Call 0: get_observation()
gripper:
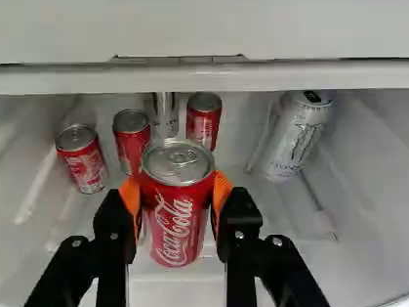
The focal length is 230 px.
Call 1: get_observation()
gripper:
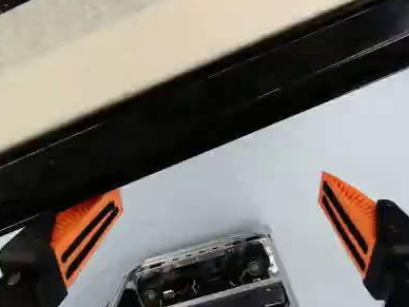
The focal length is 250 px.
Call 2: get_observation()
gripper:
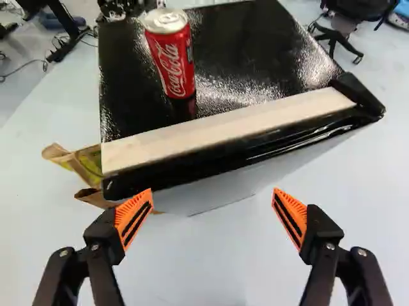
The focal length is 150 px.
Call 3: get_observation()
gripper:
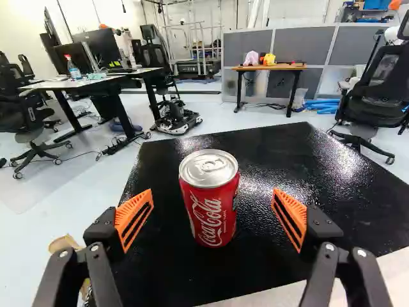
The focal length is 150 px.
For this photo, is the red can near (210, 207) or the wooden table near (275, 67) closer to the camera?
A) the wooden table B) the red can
B)
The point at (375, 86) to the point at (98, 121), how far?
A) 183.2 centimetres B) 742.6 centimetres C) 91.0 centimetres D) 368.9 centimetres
D)
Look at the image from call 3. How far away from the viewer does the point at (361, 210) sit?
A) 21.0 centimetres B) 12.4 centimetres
A)
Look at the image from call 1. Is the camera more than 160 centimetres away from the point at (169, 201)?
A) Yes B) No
B)
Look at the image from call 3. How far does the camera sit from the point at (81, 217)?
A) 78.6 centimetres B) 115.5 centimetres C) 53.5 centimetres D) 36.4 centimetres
B)
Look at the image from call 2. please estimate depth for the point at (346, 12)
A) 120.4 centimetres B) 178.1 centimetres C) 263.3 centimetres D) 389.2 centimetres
A)
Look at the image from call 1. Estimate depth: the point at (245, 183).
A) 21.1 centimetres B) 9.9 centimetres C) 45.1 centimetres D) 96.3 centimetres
D)
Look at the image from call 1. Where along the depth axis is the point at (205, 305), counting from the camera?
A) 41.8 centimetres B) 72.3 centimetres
B)
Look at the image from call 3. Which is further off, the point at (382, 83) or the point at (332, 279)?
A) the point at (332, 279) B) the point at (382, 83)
B)
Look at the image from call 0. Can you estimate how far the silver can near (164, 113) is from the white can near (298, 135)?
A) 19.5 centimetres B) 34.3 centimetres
A)
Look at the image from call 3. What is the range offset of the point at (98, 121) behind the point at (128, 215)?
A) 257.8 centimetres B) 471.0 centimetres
A)
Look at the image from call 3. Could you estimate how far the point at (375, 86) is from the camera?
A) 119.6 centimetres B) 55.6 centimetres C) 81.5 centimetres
A)
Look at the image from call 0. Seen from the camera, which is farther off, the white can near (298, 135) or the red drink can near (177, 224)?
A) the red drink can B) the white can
B)
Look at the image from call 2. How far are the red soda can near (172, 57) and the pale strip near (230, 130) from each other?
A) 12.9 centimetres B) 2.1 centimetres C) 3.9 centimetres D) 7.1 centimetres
A)
